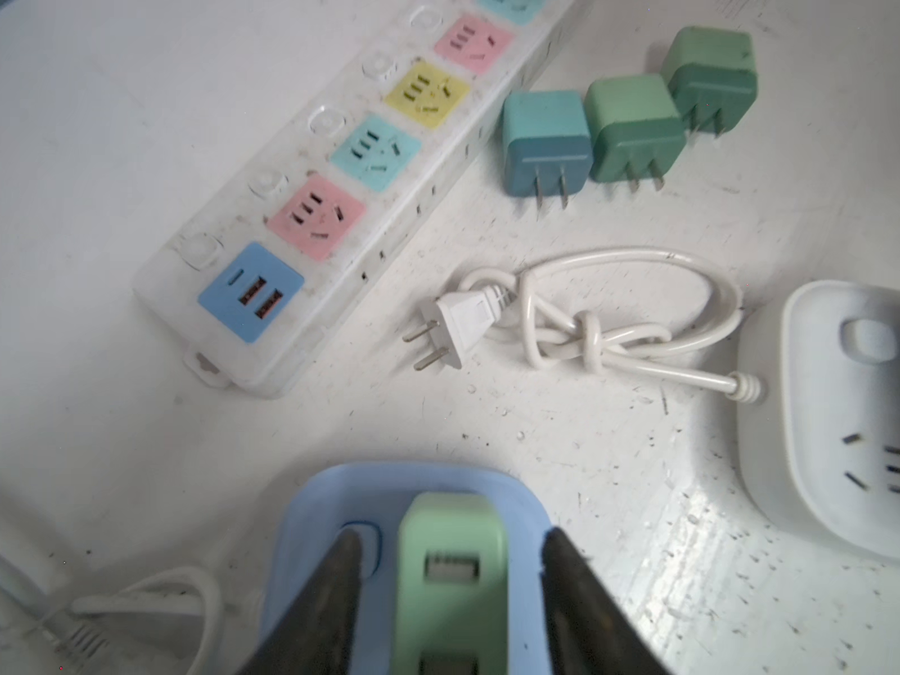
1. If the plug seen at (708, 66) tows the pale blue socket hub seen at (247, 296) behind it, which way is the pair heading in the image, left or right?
Right.
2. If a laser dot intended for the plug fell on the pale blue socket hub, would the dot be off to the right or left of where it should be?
Left.
